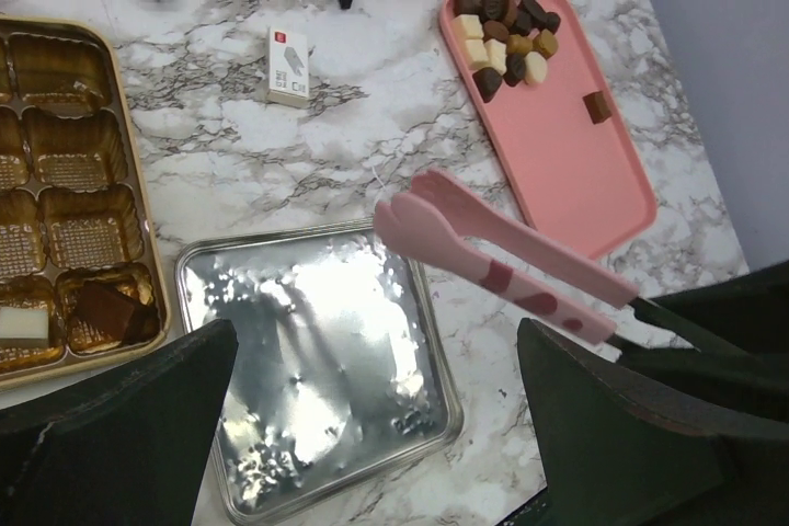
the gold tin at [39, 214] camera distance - 25 cm.
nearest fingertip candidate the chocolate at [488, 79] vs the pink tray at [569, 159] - The chocolate.
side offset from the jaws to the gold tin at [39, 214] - 18 cm to the left.
